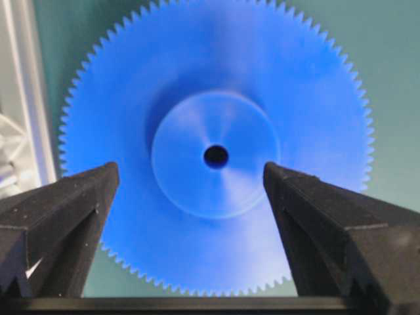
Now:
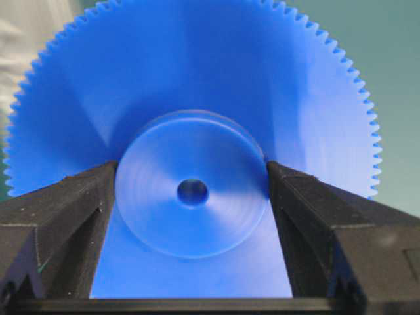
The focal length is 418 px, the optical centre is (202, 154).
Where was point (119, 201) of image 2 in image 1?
moved
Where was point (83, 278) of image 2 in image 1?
on the gripper
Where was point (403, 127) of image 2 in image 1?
[393, 22]
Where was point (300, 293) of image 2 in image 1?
on the gripper
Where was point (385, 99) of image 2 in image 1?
out of view
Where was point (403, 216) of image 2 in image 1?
on the gripper
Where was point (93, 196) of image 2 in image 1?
on the gripper
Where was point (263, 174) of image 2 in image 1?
moved
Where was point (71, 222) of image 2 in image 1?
on the gripper
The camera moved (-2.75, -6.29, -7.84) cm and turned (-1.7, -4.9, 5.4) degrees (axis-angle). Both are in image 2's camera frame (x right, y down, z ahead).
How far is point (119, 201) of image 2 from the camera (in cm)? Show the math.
In image 1: it moved, so can't triangulate
Estimated depth ≈ 16.5 cm
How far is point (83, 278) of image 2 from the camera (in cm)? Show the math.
In image 1: it moves with the camera, so can't triangulate
Estimated depth ≈ 12.8 cm
